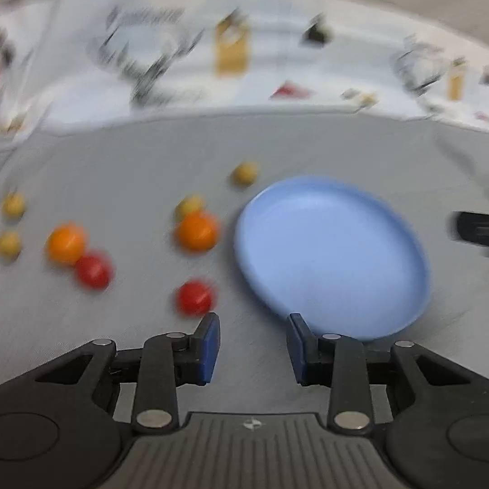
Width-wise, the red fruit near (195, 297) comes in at 0.032 m.
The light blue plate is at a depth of 0.348 m.
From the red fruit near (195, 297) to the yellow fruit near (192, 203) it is 0.115 m.
